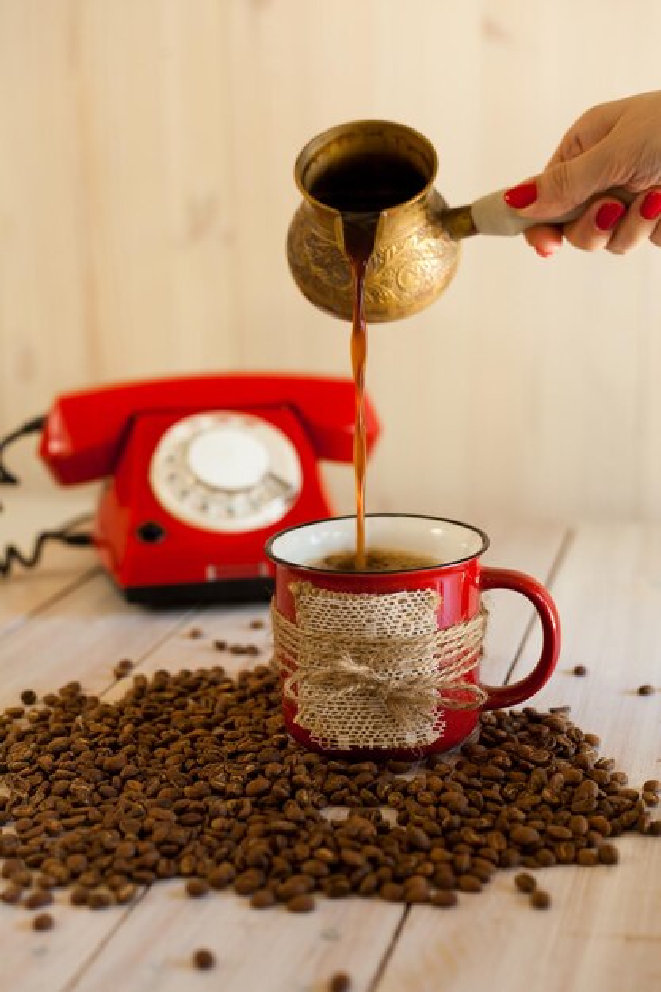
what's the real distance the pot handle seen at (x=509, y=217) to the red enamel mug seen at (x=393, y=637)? Just about 9.2 inches.
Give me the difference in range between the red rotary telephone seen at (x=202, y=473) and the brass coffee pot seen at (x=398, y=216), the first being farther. Just about 9.0 inches.
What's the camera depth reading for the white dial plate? Close to 44.5 inches.
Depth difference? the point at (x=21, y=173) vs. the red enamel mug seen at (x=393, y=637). My estimate is 20.1 inches.
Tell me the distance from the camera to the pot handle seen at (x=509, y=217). Roughly 37.2 inches.
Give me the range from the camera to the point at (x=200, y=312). It's 52.7 inches away.
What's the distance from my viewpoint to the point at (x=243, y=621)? I'd say 43.0 inches.
